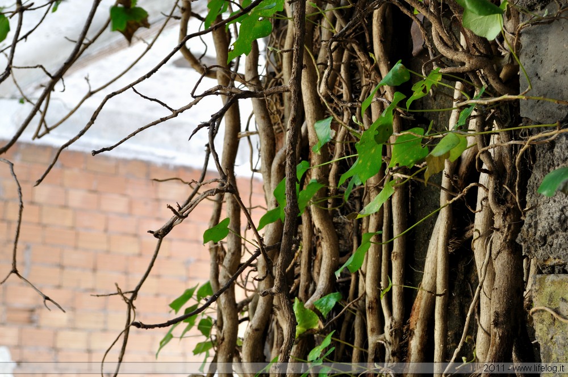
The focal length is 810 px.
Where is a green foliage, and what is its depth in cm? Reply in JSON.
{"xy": [358, 254], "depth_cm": 84.4}
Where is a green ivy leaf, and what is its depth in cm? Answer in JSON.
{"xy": [389, 80], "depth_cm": 78.1}
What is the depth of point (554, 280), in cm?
71.2
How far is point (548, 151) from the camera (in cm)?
72.5
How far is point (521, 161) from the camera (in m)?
0.777
